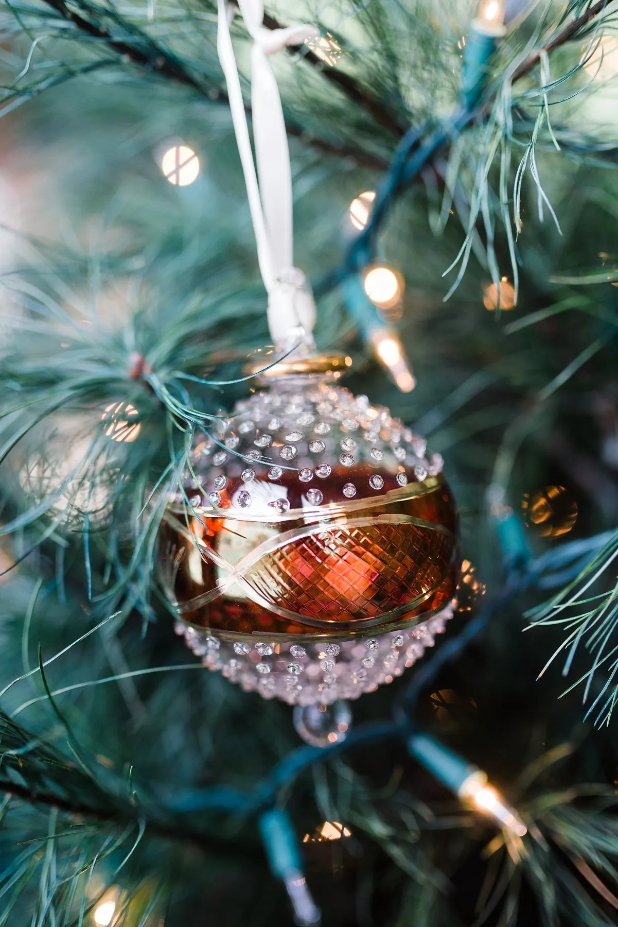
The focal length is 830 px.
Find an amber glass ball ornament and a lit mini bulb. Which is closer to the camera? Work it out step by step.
Amber glass ball ornament: pixel (311, 541), depth ≈ 15.6 cm
Lit mini bulb: pixel (489, 802), depth ≈ 20.3 cm
Depths: 15.6 < 20.3
Answer: amber glass ball ornament
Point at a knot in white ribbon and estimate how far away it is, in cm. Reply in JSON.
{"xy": [292, 310], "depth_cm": 18.1}
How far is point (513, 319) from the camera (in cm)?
25.9
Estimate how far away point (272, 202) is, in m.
0.177
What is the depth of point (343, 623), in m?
0.158
